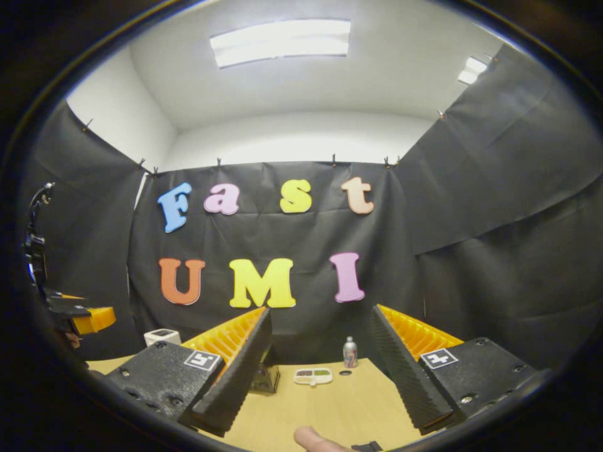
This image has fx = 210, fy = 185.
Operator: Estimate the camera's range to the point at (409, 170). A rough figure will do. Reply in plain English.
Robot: It's roughly 108 centimetres from the lens.
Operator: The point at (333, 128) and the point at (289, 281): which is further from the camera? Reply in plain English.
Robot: the point at (333, 128)
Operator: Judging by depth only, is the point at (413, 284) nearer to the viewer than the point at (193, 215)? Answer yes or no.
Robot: Yes
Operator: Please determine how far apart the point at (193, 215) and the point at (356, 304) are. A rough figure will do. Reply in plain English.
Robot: roughly 109 centimetres
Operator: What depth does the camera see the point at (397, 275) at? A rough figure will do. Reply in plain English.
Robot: Approximately 99 centimetres.
